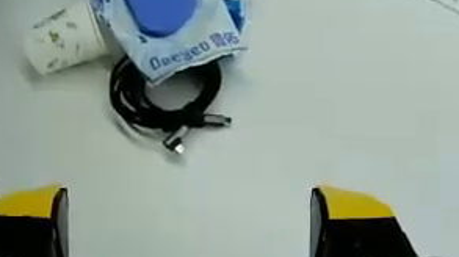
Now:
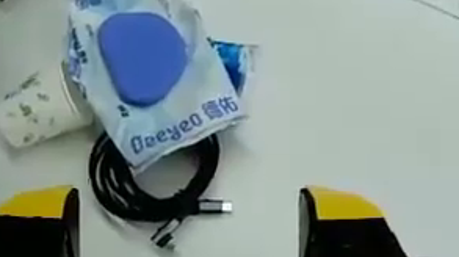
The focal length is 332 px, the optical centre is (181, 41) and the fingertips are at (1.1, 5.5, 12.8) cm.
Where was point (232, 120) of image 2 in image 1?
[234, 50]
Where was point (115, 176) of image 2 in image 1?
[130, 95]
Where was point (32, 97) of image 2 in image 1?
[60, 26]
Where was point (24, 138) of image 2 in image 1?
[48, 64]
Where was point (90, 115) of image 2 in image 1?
[112, 42]
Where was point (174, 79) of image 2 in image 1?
[186, 17]
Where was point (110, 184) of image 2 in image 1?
[126, 100]
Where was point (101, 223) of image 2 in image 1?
[117, 134]
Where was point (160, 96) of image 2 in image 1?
[174, 29]
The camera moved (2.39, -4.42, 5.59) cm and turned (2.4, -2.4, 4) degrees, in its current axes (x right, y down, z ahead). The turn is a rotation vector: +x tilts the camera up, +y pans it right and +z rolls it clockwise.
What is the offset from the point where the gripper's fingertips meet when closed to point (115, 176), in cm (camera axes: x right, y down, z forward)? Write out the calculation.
Same point in image 1: (130, 95)
Lens distortion: too large to triangulate
Depth ≈ 25.1 cm
Right of the camera ≈ -5.4 cm
Down from the camera ≈ 11.0 cm
From the fingertips = (right, down, depth) − fingertips = (-5.4, 11.0, 25.1) − (1.1, 5.5, 12.8) = (-6.5, 5.5, 12.3) cm
If I closed now, would that point be between the fingertips? no
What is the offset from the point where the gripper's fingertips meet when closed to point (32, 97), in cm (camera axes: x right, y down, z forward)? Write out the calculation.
Same point in image 1: (60, 26)
Lens distortion: too large to triangulate
Depth ≈ 27.1 cm
Right of the camera ≈ -13.3 cm
Down from the camera ≈ 5.1 cm
From the fingertips = (right, down, depth) − fingertips = (-13.3, 5.1, 27.1) − (1.1, 5.5, 12.8) = (-14.4, -0.4, 14.3) cm
If I closed now, would that point be between the fingertips? no
